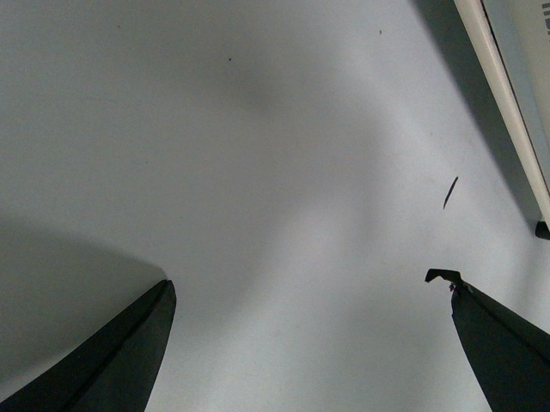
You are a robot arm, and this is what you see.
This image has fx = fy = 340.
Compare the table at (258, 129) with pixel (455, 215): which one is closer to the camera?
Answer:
the table at (258, 129)
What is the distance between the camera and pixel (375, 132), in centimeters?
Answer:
~14.3 cm
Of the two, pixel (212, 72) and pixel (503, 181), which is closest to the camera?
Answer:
pixel (212, 72)
